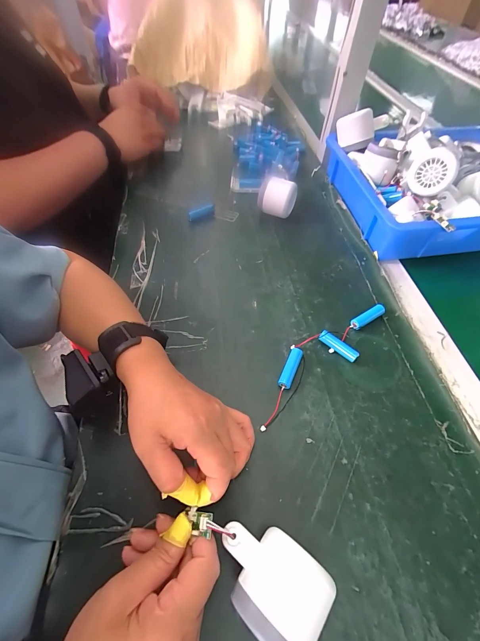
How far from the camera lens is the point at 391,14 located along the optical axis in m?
1.26

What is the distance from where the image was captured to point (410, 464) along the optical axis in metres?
0.27

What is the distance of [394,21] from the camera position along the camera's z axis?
1287mm

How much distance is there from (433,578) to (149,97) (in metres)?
0.90

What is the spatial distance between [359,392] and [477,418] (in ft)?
0.40

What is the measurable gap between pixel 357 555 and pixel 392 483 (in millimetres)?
71

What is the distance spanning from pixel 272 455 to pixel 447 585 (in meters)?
0.17

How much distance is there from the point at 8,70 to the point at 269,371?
0.65 meters

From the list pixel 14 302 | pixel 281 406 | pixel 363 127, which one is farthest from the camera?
pixel 363 127

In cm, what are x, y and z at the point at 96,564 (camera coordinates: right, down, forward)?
(-11.9, 20.2, 22.8)

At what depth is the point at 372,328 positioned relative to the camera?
36.1 cm

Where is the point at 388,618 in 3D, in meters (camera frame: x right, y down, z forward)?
(0.115, 0.231, 0.213)

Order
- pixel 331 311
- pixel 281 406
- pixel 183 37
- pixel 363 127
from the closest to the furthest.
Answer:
pixel 281 406 < pixel 331 311 < pixel 363 127 < pixel 183 37

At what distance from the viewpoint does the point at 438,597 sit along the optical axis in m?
0.22

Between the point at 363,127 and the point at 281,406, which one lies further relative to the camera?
the point at 363,127

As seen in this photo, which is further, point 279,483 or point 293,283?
point 293,283

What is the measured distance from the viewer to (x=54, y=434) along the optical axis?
264mm

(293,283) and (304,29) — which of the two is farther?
(304,29)

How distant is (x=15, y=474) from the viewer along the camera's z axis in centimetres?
22.2

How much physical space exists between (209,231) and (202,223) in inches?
0.97

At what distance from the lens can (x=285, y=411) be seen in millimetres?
301

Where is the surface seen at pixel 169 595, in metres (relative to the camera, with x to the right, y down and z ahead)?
(-0.045, 0.175, 0.175)

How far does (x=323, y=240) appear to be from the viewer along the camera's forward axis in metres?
0.46
